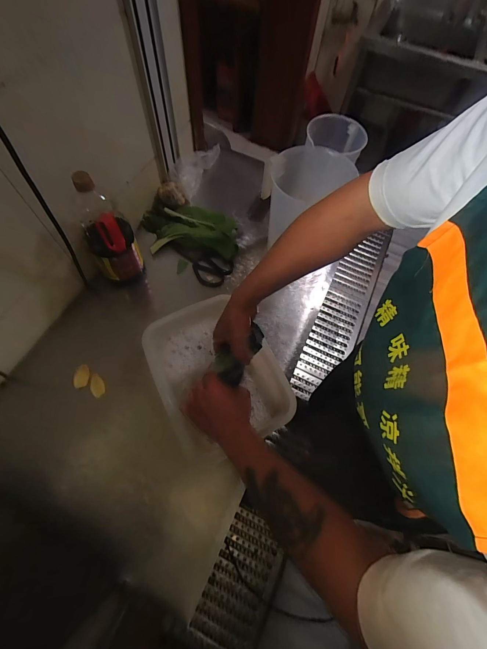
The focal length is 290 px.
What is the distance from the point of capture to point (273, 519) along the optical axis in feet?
1.11

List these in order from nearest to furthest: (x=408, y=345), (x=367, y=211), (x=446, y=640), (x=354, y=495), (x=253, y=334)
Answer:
(x=446, y=640)
(x=408, y=345)
(x=367, y=211)
(x=253, y=334)
(x=354, y=495)

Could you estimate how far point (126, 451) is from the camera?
1.969ft

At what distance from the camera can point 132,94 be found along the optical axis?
2.228ft

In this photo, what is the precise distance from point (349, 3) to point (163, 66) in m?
1.78

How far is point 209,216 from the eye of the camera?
0.86 meters

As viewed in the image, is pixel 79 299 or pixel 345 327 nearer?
pixel 79 299

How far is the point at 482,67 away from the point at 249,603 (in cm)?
269.1

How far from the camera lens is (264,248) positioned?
85.6 centimetres

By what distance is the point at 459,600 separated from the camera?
0.20 metres

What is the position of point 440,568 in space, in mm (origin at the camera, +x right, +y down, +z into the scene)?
(155, 192, 225)

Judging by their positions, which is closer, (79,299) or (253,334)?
(253,334)

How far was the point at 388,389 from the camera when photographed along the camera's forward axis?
1.046 feet

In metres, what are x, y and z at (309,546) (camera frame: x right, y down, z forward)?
(0.070, 0.236, 0.304)

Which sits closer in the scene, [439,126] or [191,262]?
[191,262]

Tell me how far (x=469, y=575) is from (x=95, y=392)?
667 mm

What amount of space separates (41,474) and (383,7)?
2543 millimetres

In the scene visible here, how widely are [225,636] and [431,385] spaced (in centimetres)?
138.5

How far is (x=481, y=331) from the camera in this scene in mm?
230

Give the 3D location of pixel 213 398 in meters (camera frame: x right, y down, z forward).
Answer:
(-0.051, 0.127, 0.489)

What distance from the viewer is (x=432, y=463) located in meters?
0.25

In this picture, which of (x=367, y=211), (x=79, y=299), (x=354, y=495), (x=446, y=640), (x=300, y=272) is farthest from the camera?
(x=354, y=495)

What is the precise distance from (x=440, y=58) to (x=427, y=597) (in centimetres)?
214.4
